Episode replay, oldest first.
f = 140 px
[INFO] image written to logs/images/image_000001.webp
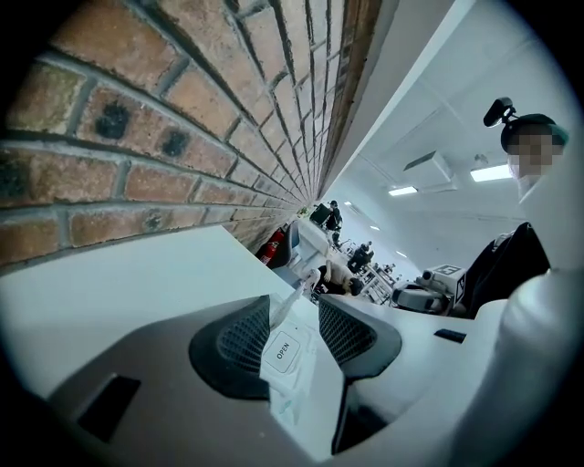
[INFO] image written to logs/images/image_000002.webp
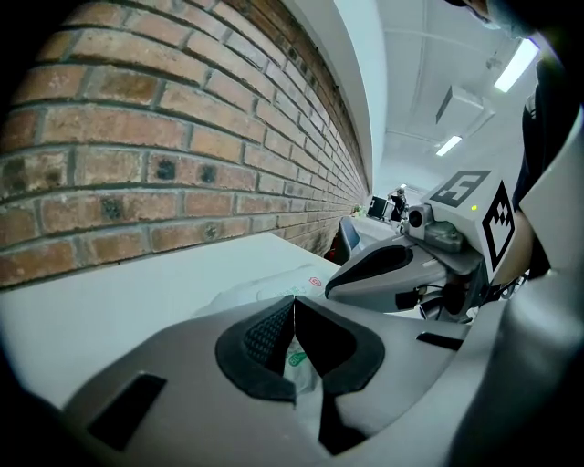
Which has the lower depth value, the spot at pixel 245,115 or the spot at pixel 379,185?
The spot at pixel 245,115.

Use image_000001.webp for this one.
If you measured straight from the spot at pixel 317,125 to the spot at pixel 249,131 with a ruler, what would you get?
33.2 cm.

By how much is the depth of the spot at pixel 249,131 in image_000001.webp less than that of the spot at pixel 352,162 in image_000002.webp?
92.2 cm.

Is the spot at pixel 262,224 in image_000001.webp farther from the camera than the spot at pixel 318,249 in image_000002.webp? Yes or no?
No.

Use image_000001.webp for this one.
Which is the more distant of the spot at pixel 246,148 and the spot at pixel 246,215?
The spot at pixel 246,215.

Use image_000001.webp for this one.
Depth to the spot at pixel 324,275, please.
199.4 cm.

